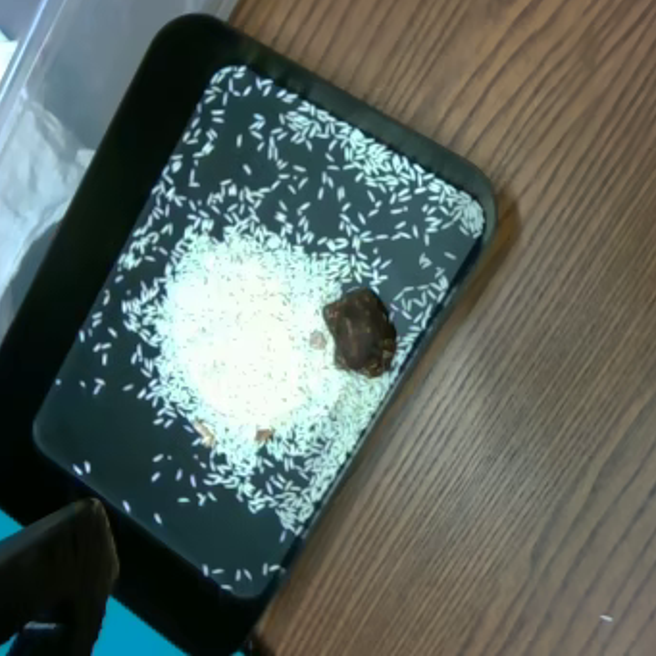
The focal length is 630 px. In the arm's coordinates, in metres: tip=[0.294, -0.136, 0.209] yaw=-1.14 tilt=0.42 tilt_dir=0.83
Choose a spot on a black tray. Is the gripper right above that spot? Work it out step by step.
Black tray: at (202, 614)
Where the gripper would land: (486, 358)
Gap right in the image ≈ -0.146 m
Gap up in the image ≈ -0.138 m
Image right, in the arm's axes = (cos(yaw), sin(yaw)) = (cos(-1.14), sin(-1.14)) = (0.418, -0.909)
Image up, in the arm's axes = (-sin(yaw), cos(yaw)) = (0.909, 0.418)
Move = gap right * image right + gap up * image up = -0.146 * (0.418, -0.909) + (-0.138) * (0.909, 0.418) = (-0.186, 0.075) m
Target = tip + move = (0.294, -0.136) + (-0.186, 0.075) = (0.108, -0.061) m
Distance to move = sqrt((-0.186)^2 + 0.075^2) = 0.201 m
Lined up (within 0.02 m)? 0.201 >= 0.02, so no
